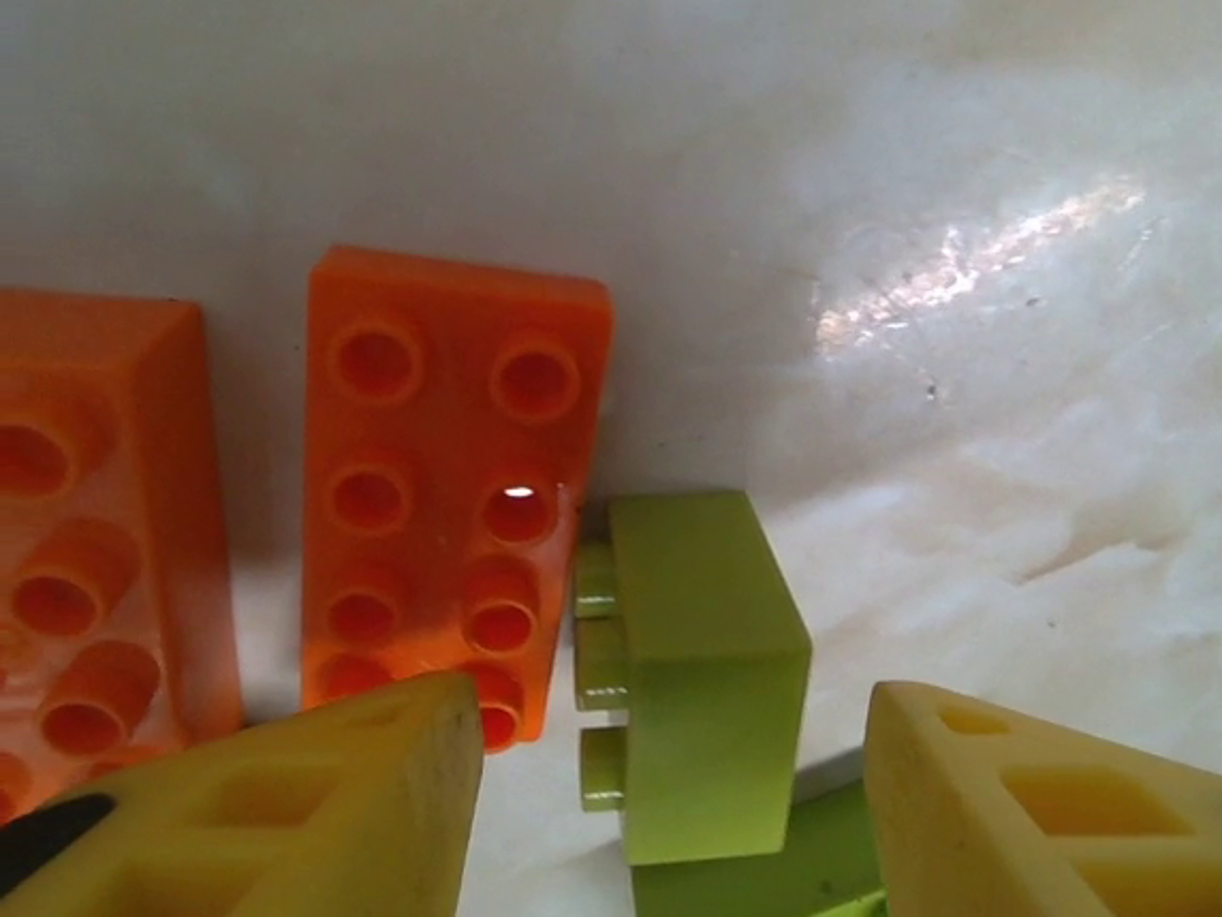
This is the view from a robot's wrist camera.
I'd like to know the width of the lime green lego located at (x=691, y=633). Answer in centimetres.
2.4 cm
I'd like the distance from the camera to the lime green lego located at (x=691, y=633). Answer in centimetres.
8.8 cm
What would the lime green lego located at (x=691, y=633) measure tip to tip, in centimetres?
4.3 cm
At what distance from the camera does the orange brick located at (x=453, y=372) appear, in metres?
0.089 m
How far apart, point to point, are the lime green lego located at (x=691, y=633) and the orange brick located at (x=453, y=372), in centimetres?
3.7 cm
